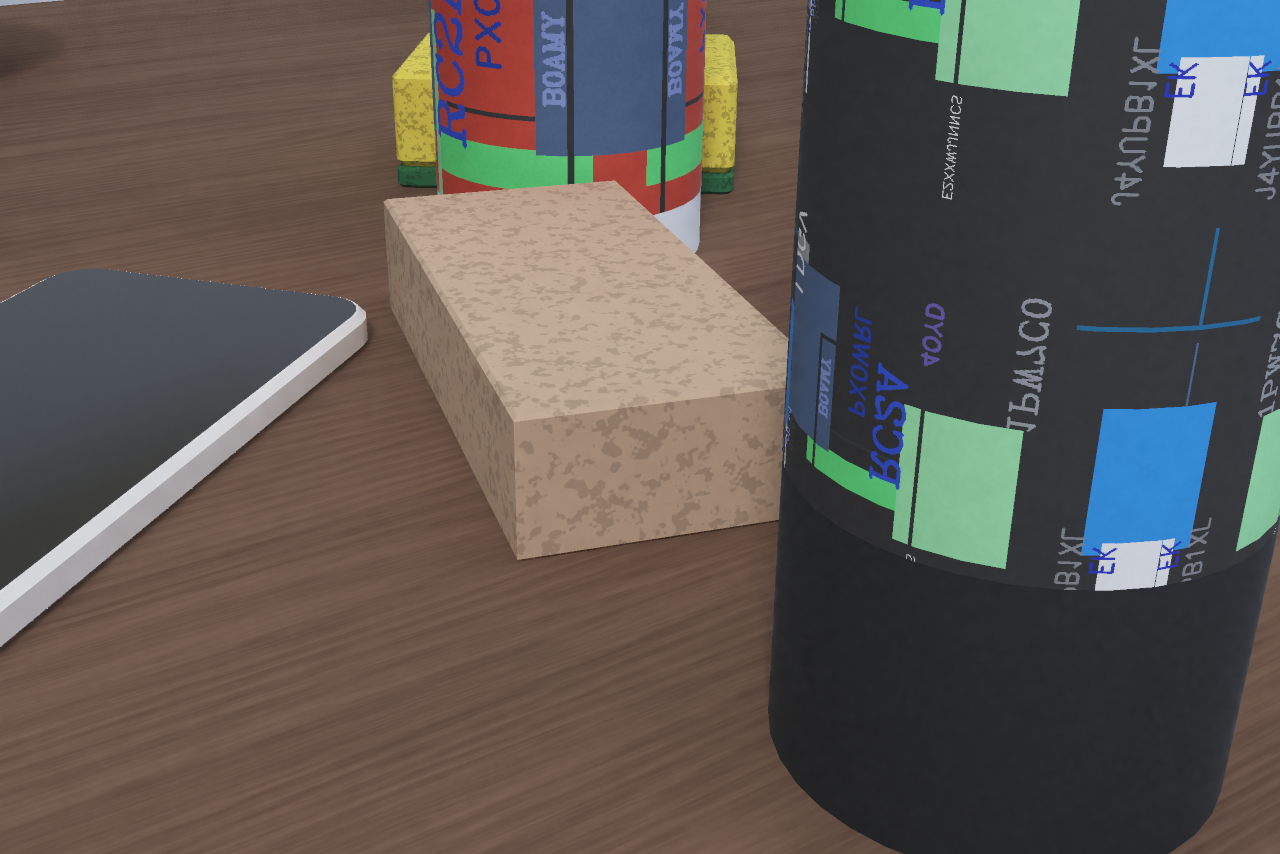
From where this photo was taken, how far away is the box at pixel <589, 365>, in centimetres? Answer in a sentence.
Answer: I'd say 25.2 cm.
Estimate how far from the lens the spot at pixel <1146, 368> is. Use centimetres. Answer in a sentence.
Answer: It's 15.2 cm away.
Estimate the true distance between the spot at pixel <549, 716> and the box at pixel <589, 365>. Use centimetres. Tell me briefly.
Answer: Approximately 6.6 cm.
